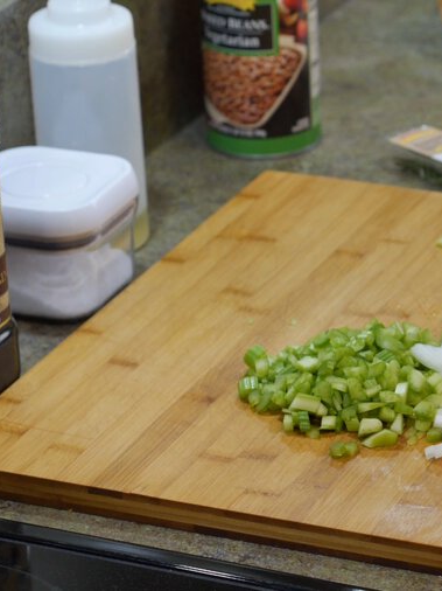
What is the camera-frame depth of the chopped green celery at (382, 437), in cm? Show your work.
Opposite edges: (361, 441), (398, 439)
Actual size across the line of sight ≈ 2.5 cm
Size in pixels = √((398 − 361)² + (441 − 439)²) = 37 px
Focal length ≈ 2560 px
Distance = focal length × actual size / size in pixels = 2560 × 2.5 / 37 = 173.0 cm
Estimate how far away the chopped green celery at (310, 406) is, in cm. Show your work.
Opposite edges: (289, 405), (327, 412)
Actual size across the line of sight ≈ 2.6 cm
Size in pixels = √((327 − 289)² + (412 − 405)²) = 39 px
Distance = focal length × actual size / size in pixels = 2560 × 2.6 / 39 = 170.7 cm
